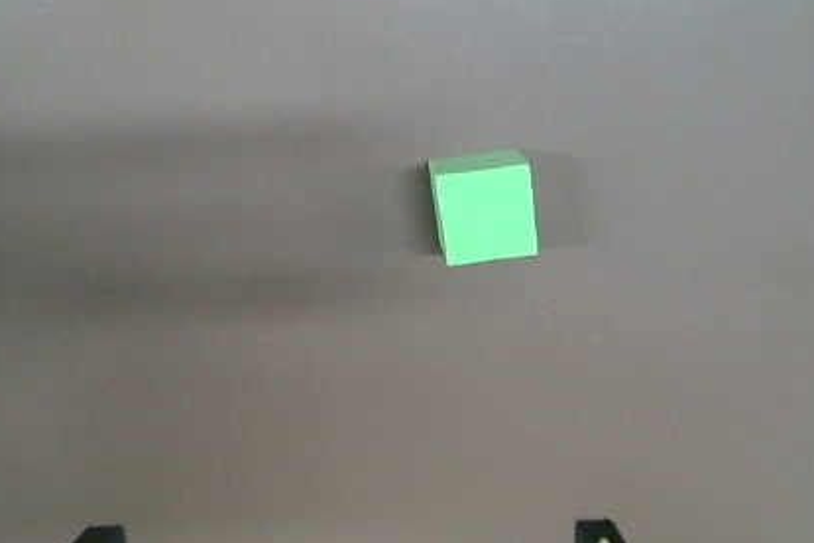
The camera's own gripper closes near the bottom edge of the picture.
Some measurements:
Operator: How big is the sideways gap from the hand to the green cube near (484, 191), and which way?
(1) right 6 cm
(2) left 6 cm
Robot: 1
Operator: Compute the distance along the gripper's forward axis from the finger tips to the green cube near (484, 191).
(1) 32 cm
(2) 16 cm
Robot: 1
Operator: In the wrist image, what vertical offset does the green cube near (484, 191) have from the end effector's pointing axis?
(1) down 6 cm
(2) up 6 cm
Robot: 2
